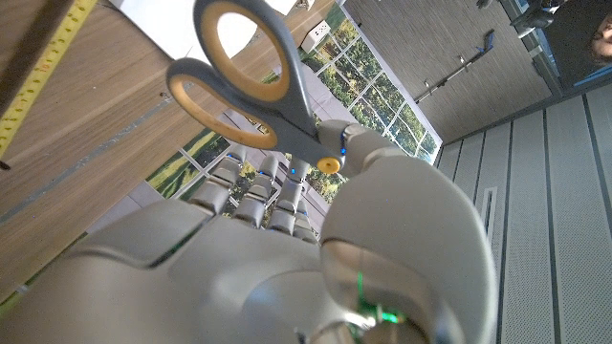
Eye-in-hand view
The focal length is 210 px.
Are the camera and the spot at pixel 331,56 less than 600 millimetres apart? No.
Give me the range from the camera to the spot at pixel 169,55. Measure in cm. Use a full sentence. The camera sees the spot at pixel 169,55 at a depth of 28.3 centimetres.
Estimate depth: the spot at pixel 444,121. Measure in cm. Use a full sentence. Relative to the camera, the spot at pixel 444,121 sits at a depth of 217.0 centimetres.
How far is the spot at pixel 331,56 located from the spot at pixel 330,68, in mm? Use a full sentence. The vector from the spot at pixel 331,56 to the spot at pixel 330,68 has a length of 71 millimetres.
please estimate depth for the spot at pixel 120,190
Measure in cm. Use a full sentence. The estimated depth of the spot at pixel 120,190 from the camera is 48.6 centimetres.
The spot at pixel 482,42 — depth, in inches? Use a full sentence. Along the camera's viewing axis, the spot at pixel 482,42 is 64.3 inches out.
